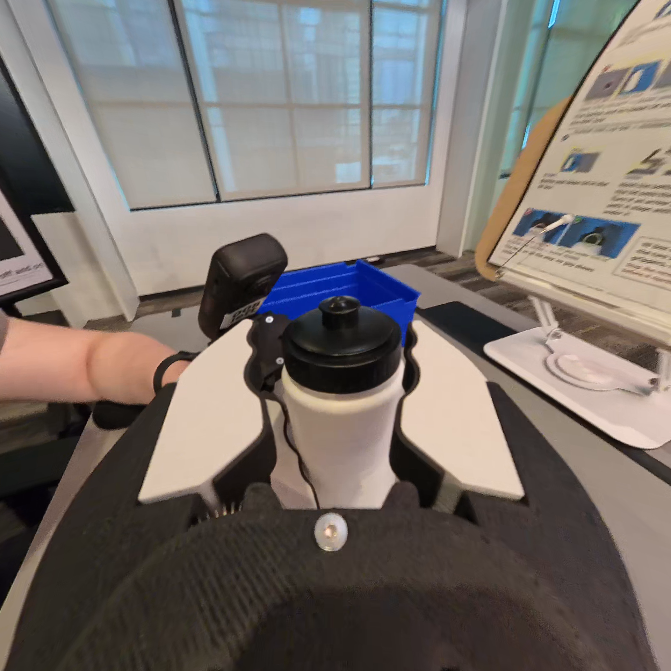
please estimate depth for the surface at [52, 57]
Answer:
70.5 in from the camera.
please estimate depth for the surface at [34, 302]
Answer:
89.7 in from the camera.
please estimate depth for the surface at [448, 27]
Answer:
100.1 in from the camera.
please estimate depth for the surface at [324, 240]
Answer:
118.8 in from the camera.
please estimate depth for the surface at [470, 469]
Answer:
2.5 in from the camera.
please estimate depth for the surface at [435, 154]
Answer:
120.1 in from the camera.
